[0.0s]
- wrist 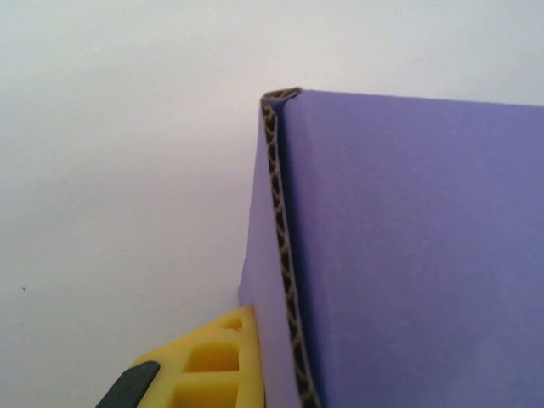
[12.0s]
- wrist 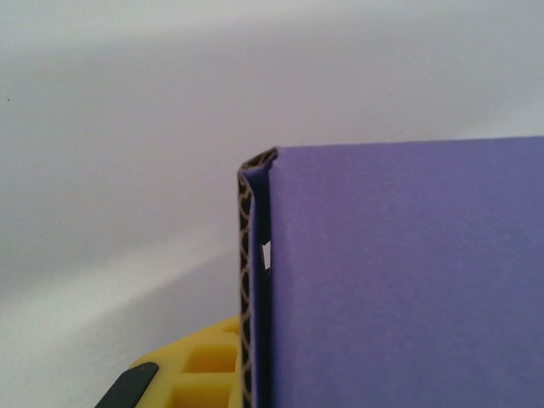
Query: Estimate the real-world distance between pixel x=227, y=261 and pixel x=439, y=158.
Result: That's roughly 0.16 m.
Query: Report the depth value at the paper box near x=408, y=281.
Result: The camera is 0.05 m from the paper box near x=408, y=281.
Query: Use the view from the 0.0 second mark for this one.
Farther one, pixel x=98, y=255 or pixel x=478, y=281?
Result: Pixel x=98, y=255, by depth.
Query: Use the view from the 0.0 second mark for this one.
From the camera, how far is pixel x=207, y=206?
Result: About 0.15 m from the camera.
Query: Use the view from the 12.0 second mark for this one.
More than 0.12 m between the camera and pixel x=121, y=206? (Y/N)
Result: Y
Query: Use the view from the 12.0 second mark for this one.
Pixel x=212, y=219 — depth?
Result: Roughly 0.20 m from the viewpoint.
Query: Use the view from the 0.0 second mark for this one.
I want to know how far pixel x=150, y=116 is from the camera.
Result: Approximately 0.16 m.
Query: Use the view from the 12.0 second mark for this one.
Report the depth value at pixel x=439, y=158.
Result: That's 0.06 m.
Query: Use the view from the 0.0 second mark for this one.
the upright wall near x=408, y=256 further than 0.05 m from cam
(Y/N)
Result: Y
